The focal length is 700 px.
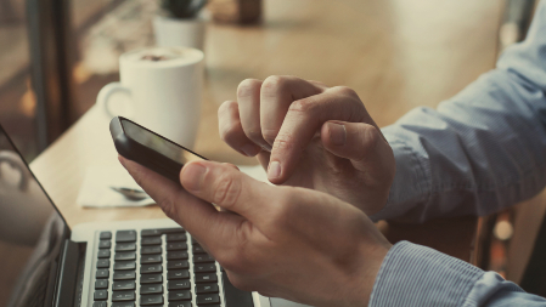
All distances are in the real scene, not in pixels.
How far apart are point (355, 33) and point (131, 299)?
1.10 m

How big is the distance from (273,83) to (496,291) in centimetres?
30

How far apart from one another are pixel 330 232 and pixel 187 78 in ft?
1.58

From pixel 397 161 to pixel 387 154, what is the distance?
57mm

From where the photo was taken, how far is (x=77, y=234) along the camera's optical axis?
2.32 feet

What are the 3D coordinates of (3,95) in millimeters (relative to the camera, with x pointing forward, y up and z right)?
(1675, 138, -640)

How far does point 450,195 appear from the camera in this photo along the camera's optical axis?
30.6 inches

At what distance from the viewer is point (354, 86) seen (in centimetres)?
124

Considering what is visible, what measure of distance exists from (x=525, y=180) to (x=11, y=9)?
1.29m

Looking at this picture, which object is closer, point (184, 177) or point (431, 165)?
point (184, 177)

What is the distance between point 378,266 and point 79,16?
63.6 inches

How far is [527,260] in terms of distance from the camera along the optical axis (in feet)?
3.23

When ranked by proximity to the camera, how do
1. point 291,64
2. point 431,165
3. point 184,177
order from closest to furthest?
1. point 184,177
2. point 431,165
3. point 291,64

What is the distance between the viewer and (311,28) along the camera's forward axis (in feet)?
5.25

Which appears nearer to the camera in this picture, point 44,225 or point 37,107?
point 44,225

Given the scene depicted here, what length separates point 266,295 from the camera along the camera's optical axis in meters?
0.53

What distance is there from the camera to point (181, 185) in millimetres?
524

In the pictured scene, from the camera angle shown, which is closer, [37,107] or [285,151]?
[285,151]

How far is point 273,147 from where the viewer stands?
667 mm

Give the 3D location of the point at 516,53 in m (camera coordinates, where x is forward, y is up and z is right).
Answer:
(0.93, 0.13, 0.32)

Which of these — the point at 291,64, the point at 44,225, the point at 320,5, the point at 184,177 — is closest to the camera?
the point at 184,177

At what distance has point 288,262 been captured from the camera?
51 centimetres

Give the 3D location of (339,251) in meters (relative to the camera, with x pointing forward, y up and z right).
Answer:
(0.51, -0.07, 0.05)
